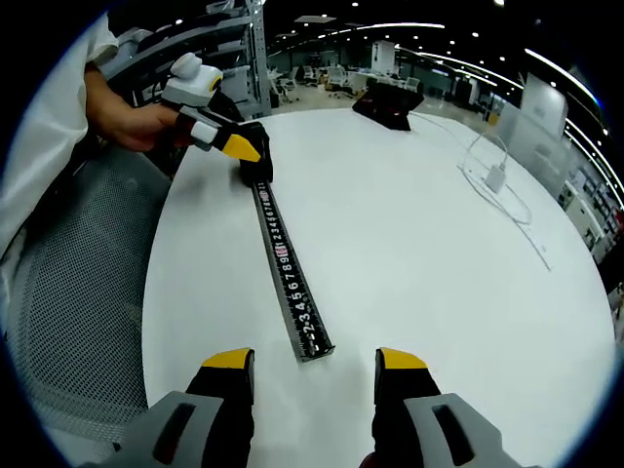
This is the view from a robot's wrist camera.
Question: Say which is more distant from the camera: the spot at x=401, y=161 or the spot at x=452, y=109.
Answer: the spot at x=452, y=109

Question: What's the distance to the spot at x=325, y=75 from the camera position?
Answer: 343.9 centimetres

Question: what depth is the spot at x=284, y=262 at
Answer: 18.5 centimetres

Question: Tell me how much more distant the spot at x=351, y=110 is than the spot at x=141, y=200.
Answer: 28.7 centimetres

